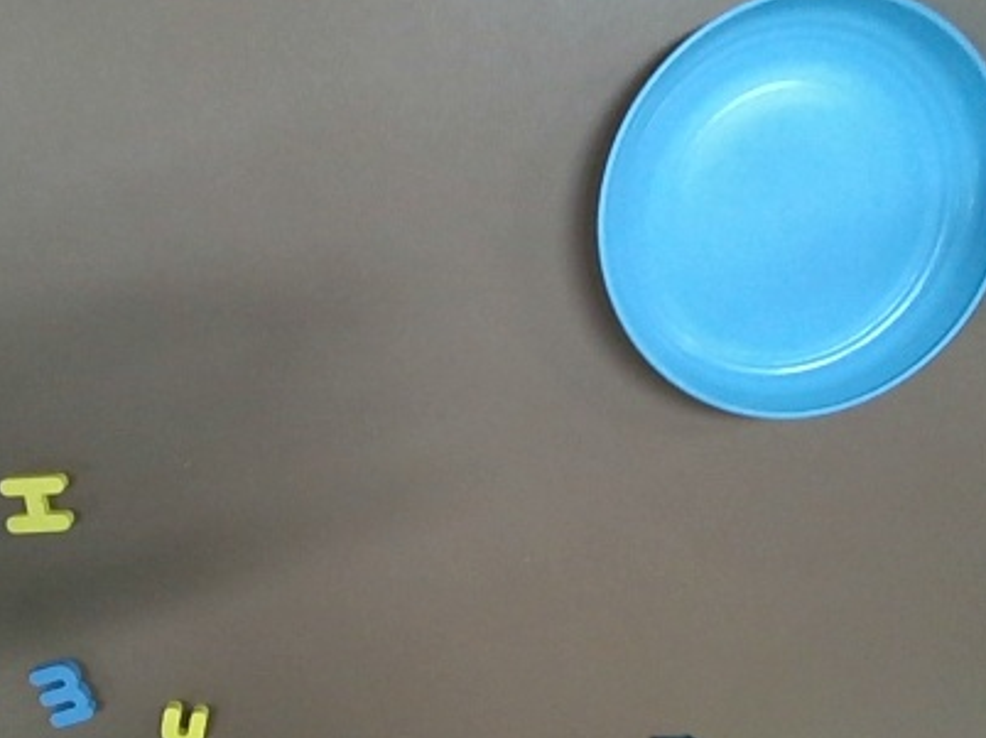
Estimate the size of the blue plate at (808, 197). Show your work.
Actual size ≈ 19.8 cm
Edge pixels: (649, 359), (968, 40)
Size in pixels = √((968 − 649)² + (359 − 40)²) = 451 px
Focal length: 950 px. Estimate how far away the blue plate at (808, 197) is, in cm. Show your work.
Depth = focal length × actual size ÷ size in pixels = 950 × 19.8 ÷ 451 = 41.7 cm
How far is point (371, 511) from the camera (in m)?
0.495
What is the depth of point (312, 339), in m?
0.466
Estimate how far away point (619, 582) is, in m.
0.516
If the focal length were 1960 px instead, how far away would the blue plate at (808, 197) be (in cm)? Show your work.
Depth = focal length × actual size ÷ size in pixels = 1960 × 19.8 ÷ 451 = 86.0 cm
